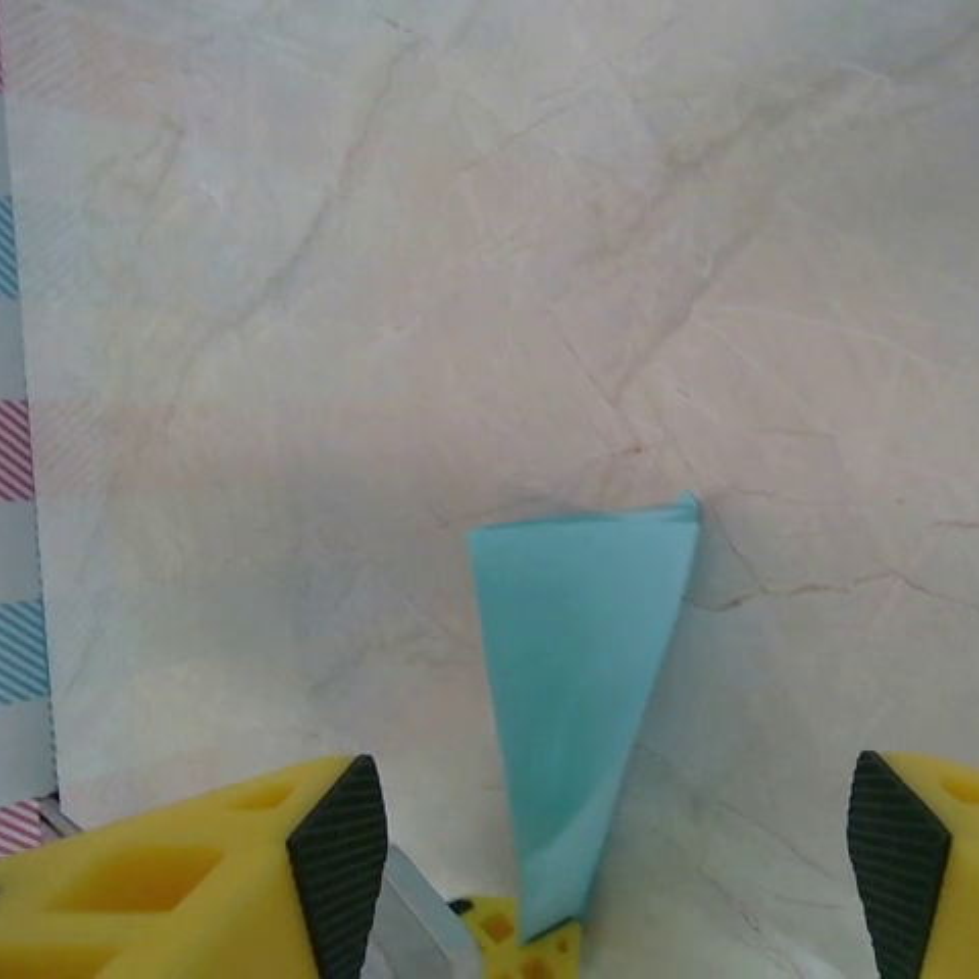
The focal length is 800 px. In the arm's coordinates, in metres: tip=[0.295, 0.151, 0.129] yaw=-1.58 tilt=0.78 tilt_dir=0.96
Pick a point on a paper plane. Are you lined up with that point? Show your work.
Paper plane: at (572, 674)
Where the gripper would land if lowered vertically: (943, 620)
Gap right in the image ≈ -0.110 m
Gap up in the image ≈ -0.030 m
Image right, in the arm's axes = (cos(yaw), sin(yaw)) = (cos(-1.58), sin(-1.58)) = (-0.009, -1.000)
Image up, in the arm's axes = (-sin(yaw), cos(yaw)) = (1.000, -0.009)
Move = gap right × image right + gap up × image up = -0.110 × (-0.009, -1.000) + (-0.030) × (1.000, -0.009) = (-0.029, 0.110) m
Target = tip + move = (0.295, 0.151) + (-0.029, 0.110) = (0.266, 0.261) m
Distance to move = √((-0.029)² + 0.110²) = 0.114 m
Lined up (within 0.02 m)? 0.114 ≥ 0.02, so no
